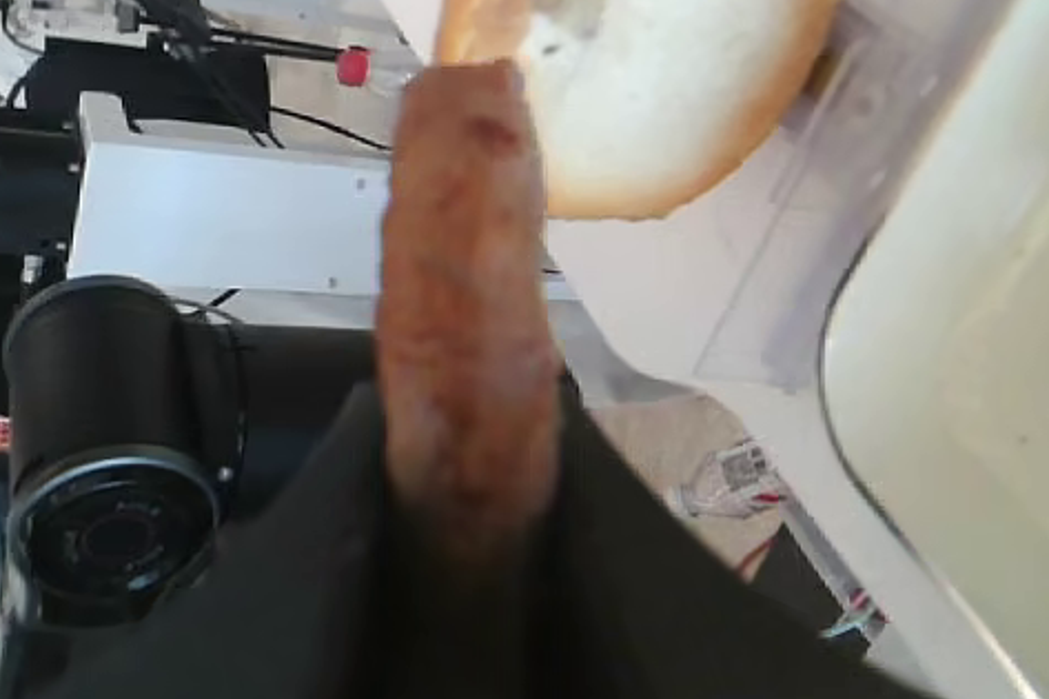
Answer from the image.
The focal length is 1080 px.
Width across the patty, please. Answer: Roughly 14 mm.
How long is the patty? Answer: I make the patty about 47 mm.
